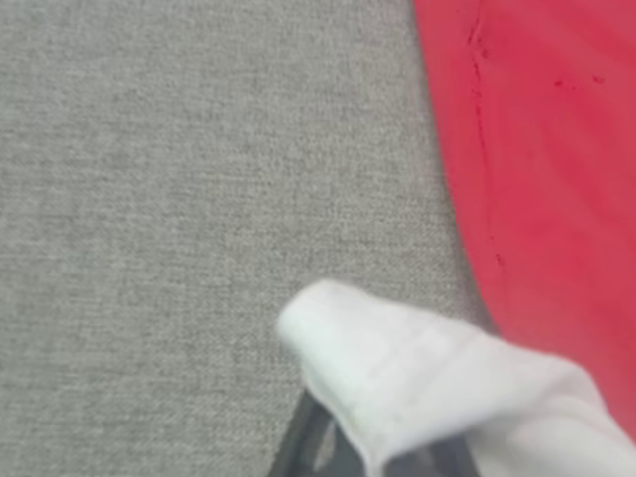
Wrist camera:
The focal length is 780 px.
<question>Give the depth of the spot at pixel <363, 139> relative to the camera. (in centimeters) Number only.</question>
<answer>19.8</answer>
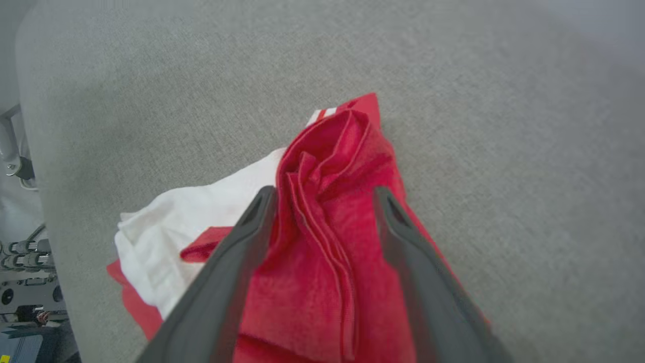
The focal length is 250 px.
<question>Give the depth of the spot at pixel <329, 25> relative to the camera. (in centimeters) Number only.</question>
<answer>21.4</answer>
